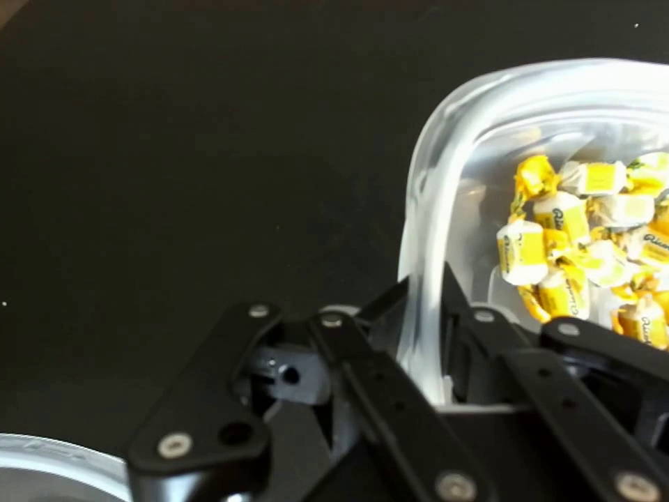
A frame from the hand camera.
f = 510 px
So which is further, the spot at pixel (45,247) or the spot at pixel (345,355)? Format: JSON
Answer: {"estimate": "spot at pixel (45,247)"}
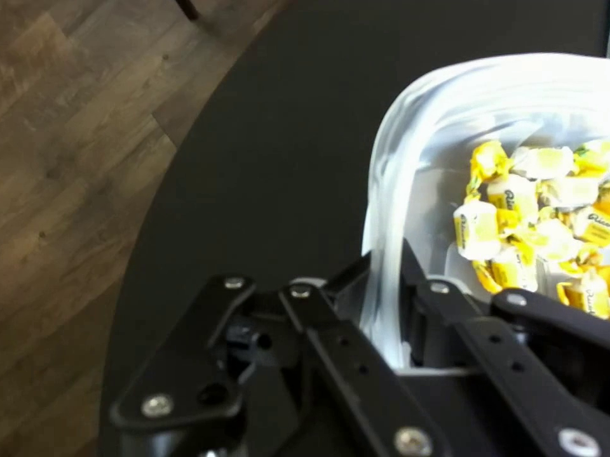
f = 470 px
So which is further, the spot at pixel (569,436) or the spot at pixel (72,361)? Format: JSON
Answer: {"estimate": "spot at pixel (72,361)"}
